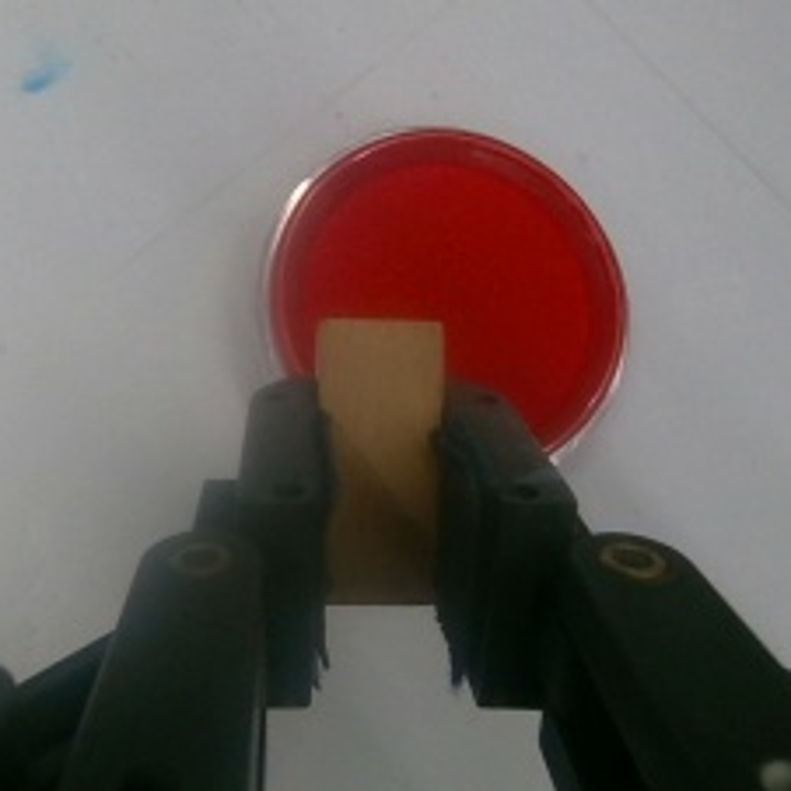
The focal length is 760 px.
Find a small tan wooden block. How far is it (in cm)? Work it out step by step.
Position in the image: (379, 358)
Opposite edges: (379, 323), (379, 603)
Apparent size = 603 - 323 = 280 px
Physical size ≈ 3.7 cm
Distance from the camera = focal length × physical size / apparent size = 760 × 3.7 / 280 = 10.0 cm
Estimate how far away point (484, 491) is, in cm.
7.9
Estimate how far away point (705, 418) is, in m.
0.178
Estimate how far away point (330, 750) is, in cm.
15.6
